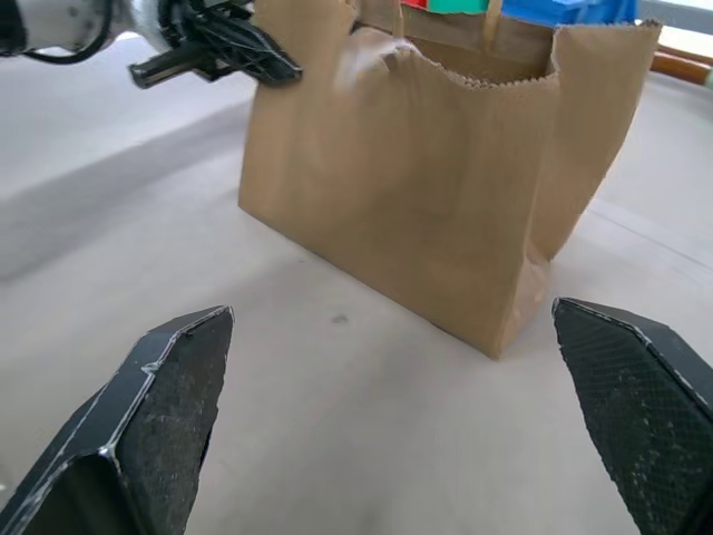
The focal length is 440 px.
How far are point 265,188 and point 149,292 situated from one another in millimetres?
94

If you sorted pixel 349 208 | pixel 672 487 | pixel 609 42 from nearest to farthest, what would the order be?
1. pixel 672 487
2. pixel 609 42
3. pixel 349 208

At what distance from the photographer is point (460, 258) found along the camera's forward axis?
215 millimetres

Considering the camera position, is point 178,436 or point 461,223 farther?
point 461,223

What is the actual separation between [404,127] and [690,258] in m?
0.203

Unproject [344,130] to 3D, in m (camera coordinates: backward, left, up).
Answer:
(-0.233, 0.004, 0.073)

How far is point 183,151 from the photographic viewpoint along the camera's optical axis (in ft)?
1.163

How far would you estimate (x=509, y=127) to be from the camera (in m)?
0.183

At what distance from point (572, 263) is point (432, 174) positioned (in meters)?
0.117

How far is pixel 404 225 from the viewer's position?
0.227 m

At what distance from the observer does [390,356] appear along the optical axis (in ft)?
0.715

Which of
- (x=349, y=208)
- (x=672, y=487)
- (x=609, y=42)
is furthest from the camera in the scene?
(x=349, y=208)

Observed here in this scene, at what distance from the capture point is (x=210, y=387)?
0.281 ft

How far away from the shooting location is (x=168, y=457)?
0.222ft

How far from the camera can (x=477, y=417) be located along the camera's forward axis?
0.637 ft

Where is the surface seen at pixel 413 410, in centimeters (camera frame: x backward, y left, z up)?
(-19.6, -2.8, -6.5)

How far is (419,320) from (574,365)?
14.3 cm

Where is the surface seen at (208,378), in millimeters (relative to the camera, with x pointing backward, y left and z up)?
(-85, 28, -22)

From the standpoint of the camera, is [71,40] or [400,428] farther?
[71,40]

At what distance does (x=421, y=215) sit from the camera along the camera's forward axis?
220 millimetres

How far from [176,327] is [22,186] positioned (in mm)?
329

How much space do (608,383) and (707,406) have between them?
0.021 meters

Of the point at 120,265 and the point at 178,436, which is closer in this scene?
the point at 178,436
